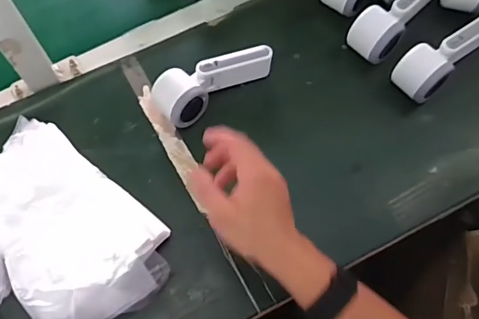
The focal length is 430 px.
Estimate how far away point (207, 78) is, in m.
0.540
